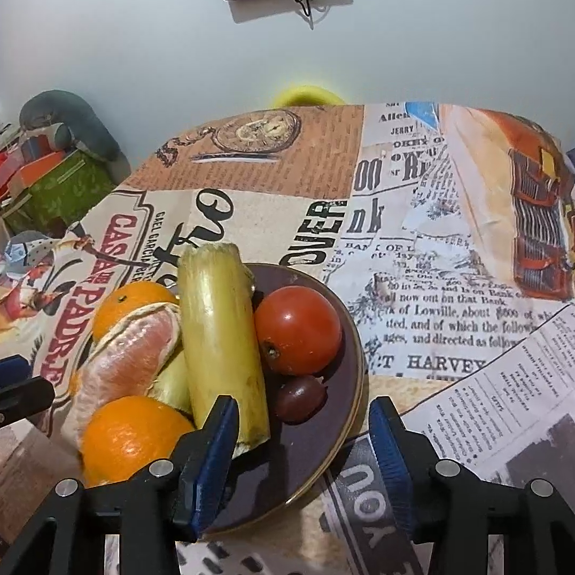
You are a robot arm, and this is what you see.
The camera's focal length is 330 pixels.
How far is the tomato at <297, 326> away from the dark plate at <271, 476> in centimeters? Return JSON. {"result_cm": 7.3}
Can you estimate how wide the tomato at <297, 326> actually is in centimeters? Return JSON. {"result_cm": 4.3}
